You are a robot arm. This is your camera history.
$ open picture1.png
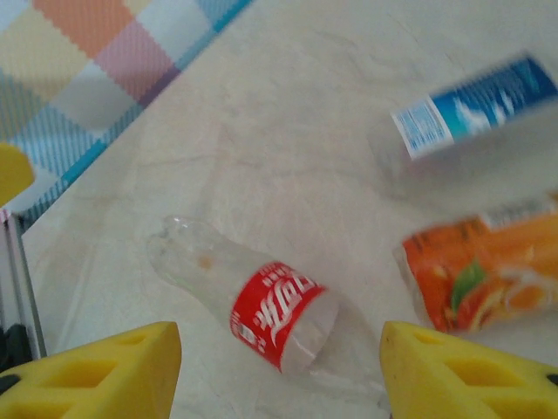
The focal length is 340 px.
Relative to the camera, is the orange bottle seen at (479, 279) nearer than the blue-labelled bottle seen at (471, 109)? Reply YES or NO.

YES

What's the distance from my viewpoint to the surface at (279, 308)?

207 millimetres

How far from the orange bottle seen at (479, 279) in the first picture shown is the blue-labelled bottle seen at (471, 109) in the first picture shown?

112 millimetres

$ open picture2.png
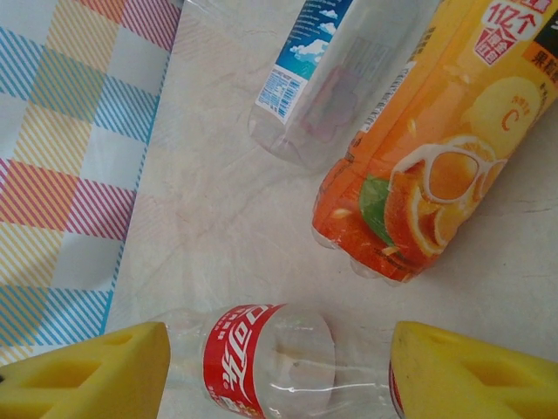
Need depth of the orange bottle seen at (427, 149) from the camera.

125 millimetres

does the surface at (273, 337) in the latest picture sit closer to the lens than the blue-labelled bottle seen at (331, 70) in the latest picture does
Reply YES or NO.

YES

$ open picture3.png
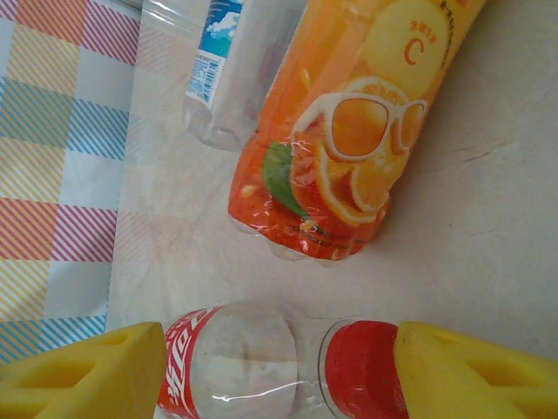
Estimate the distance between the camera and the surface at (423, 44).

102 millimetres

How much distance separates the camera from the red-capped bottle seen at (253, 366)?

133 millimetres

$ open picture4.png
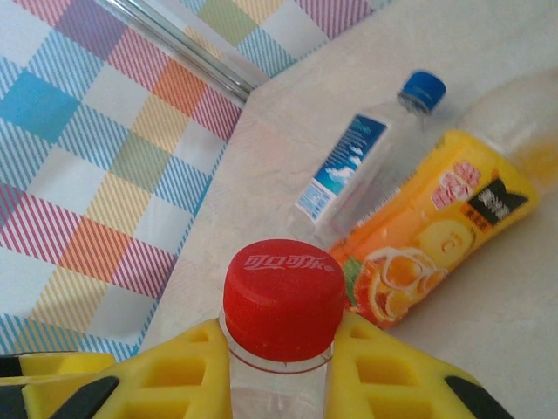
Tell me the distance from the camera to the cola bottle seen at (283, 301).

73 millimetres

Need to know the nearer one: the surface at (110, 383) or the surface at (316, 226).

the surface at (110, 383)

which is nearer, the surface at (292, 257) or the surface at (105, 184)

the surface at (292, 257)

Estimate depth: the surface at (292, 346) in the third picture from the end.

178 millimetres

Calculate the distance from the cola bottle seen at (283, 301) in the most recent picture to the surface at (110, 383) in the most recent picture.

35 millimetres

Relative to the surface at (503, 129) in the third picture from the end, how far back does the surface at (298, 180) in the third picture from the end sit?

137 millimetres

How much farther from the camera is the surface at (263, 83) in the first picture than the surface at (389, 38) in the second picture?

203 millimetres

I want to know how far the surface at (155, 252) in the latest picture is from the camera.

638 millimetres

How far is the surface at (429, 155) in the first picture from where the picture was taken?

227 millimetres

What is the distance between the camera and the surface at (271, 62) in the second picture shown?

324 millimetres

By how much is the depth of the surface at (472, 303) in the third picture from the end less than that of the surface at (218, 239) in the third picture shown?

112 millimetres

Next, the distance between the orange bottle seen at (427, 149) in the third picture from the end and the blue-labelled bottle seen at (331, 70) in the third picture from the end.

93 millimetres

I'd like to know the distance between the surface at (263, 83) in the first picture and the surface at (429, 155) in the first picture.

248 millimetres

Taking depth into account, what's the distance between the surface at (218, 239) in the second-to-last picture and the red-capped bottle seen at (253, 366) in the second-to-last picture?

142 millimetres

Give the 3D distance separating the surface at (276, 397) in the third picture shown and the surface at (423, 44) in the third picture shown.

131 millimetres

